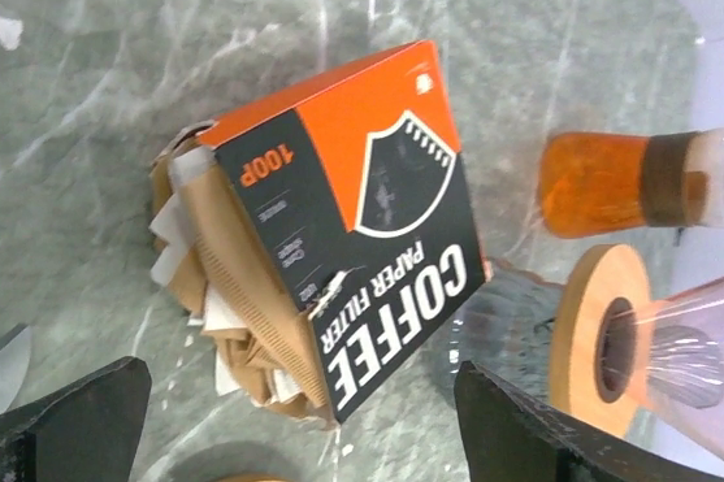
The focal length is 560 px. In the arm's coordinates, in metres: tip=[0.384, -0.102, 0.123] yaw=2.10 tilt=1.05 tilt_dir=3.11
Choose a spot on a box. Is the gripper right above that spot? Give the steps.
Box: at (299, 393)
Spot straight below the gripper: (124, 330)
Gap right in the image ≈ 0.072 m
Gap up in the image ≈ -0.032 m
Image right, in the arm's axes = (cos(yaw), sin(yaw)) = (cos(2.10), sin(2.10)) = (-0.505, 0.863)
Image up, in the arm's axes = (-sin(yaw), cos(yaw)) = (-0.863, -0.505)
Move = gap right · image right + gap up · image up = 0.072 · (-0.505, 0.863) + (-0.032) · (-0.863, -0.505) = (-0.009, 0.078) m
Target = tip + move = (0.384, -0.102) + (-0.009, 0.078) = (0.375, -0.024) m
Distance to move = √((-0.009)² + 0.078²) = 0.079 m
Lined up (within 0.02 m)? 0.079 ≥ 0.02, so no
